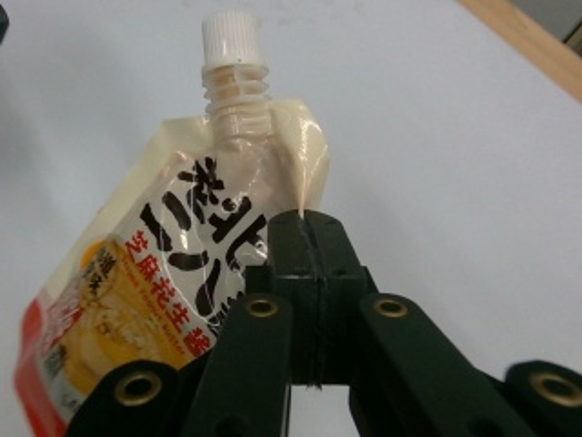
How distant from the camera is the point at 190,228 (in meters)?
0.112

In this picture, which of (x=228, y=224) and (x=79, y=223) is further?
(x=79, y=223)

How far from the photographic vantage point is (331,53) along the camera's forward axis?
0.296 m

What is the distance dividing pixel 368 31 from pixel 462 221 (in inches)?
6.78

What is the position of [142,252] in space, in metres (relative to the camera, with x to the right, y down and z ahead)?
(-0.042, 0.010, 0.110)

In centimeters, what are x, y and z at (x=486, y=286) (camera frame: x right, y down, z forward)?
(10.7, 3.7, 22.3)

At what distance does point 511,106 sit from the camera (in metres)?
0.300

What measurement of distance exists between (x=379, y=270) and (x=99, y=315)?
0.483ft

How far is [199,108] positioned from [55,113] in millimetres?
87

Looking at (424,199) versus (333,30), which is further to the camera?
(333,30)

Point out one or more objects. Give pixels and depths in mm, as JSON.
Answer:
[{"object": "pouch", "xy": [182, 274], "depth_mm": 106}]

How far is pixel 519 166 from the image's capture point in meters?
0.272

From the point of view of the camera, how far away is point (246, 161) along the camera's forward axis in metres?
0.118

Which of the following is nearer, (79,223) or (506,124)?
(79,223)

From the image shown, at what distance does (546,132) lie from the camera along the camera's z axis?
0.293 metres

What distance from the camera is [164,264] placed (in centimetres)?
10.8

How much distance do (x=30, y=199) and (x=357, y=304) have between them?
7.85 inches

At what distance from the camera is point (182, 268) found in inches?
4.21
